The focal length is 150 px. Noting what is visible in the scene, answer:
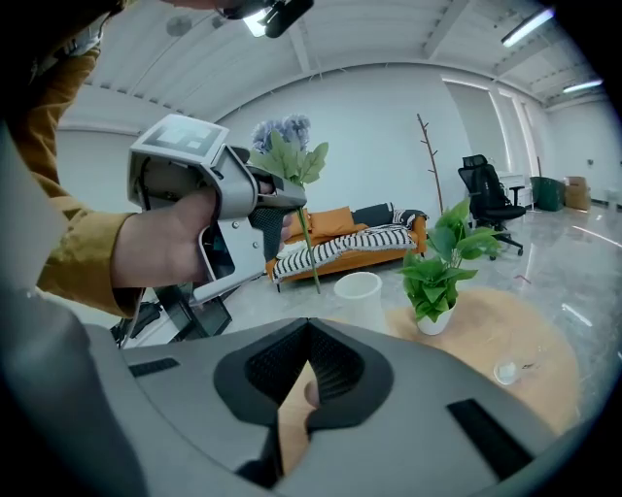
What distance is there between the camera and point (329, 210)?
1906 mm

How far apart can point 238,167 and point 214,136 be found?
3.9 centimetres

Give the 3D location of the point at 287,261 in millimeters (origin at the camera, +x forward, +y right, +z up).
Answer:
(1555, -256, -163)

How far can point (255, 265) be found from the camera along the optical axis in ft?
0.34

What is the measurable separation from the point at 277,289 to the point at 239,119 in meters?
2.58

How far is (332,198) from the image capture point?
73.13 inches

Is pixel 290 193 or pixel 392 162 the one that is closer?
pixel 290 193

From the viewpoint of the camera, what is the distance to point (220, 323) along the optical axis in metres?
1.24

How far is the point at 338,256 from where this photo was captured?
4.552ft

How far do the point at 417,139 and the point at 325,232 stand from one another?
1.78m

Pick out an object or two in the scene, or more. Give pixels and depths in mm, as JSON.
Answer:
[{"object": "flowers", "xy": [283, 135], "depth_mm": 190}, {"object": "vase", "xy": [360, 297], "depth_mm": 194}]

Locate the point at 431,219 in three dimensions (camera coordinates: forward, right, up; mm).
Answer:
(1671, 1664, 367)

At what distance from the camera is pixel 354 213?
1815 millimetres

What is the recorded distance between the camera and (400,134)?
1450 millimetres

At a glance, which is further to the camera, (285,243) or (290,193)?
(285,243)

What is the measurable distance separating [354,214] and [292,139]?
5.689ft

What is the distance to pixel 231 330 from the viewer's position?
3.981 ft

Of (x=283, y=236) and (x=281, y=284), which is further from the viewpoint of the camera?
(x=281, y=284)
